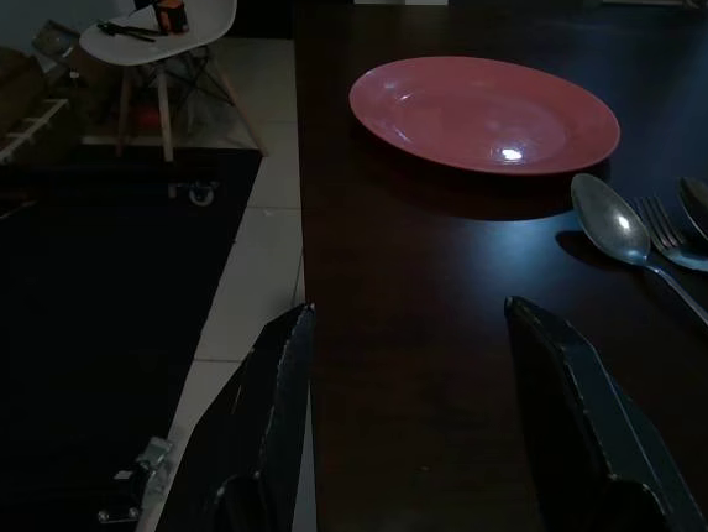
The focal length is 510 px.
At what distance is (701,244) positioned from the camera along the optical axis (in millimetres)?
285

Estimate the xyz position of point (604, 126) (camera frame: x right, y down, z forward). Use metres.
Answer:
(0.186, -0.103, 0.368)

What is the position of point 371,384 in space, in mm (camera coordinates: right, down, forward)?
(7, 49, 210)

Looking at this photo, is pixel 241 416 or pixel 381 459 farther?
pixel 381 459

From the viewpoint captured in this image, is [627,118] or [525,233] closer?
[525,233]

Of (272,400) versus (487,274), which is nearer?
(272,400)

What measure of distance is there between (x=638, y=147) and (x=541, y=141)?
76mm

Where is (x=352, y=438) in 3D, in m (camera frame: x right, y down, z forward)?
(0.000, 0.065, 0.192)

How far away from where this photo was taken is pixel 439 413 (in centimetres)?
20.0

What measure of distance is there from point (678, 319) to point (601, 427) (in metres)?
0.212

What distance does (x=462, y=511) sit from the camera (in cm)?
17.1

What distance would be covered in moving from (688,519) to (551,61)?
0.533 meters

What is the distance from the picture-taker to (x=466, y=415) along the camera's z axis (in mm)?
200

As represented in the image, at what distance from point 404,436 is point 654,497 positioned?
0.135 metres

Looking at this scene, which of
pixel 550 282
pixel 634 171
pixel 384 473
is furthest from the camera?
pixel 634 171

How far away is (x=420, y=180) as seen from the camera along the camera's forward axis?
332 millimetres

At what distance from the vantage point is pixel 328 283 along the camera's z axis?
257mm

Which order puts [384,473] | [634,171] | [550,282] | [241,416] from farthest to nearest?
[634,171] > [550,282] > [384,473] > [241,416]

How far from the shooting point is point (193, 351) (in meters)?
1.024

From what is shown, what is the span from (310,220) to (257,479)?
0.239 meters

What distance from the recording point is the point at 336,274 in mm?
263

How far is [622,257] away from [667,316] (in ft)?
0.131

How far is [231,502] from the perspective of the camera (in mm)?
67
